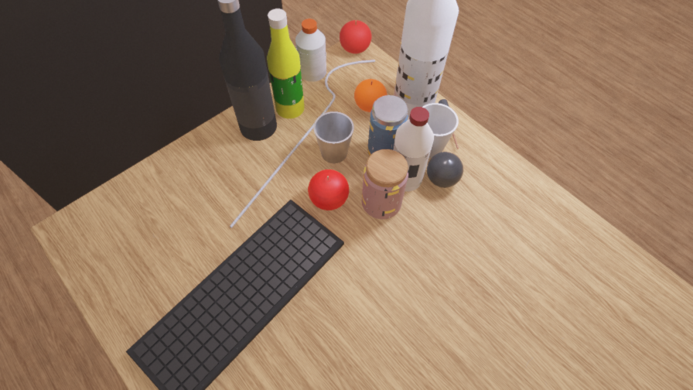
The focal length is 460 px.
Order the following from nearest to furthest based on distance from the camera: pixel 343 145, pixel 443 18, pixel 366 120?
pixel 443 18 → pixel 343 145 → pixel 366 120

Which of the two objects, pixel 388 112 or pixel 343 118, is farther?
pixel 343 118

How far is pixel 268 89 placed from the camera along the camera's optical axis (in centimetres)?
83.9

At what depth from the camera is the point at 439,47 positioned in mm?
800

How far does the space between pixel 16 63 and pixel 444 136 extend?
2.848 ft

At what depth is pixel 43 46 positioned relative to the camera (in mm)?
948

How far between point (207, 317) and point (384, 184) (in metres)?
0.348

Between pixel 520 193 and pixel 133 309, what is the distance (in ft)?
2.323

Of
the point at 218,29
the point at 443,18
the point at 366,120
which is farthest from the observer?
the point at 218,29

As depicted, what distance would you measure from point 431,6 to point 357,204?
1.177ft

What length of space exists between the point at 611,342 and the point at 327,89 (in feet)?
2.302

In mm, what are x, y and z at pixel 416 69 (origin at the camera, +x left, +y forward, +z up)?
(-128, 843, 230)

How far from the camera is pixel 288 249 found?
0.785m

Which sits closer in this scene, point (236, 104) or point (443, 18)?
point (443, 18)

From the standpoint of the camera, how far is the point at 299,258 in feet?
2.548

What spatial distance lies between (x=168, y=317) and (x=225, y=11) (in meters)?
0.480

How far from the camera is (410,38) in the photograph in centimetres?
79.9

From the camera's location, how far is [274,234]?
79.9 cm

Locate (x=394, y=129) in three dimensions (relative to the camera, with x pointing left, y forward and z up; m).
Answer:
(-0.084, 0.801, 0.114)

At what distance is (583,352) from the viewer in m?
0.720

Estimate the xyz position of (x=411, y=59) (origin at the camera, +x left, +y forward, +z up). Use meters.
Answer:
(-0.118, 0.831, 0.244)

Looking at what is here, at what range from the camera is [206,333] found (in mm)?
712
